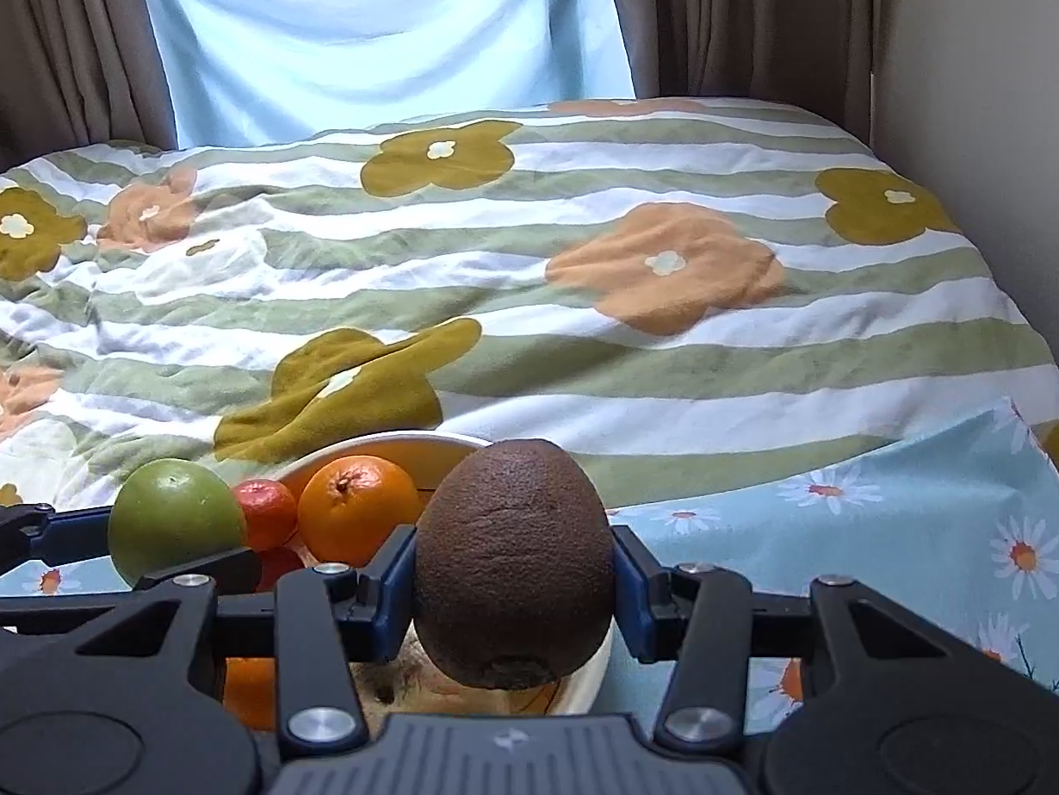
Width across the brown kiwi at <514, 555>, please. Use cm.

4 centimeters

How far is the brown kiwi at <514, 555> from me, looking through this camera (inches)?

5 inches

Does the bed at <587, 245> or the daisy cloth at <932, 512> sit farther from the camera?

The bed

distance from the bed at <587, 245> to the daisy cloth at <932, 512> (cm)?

60 centimeters

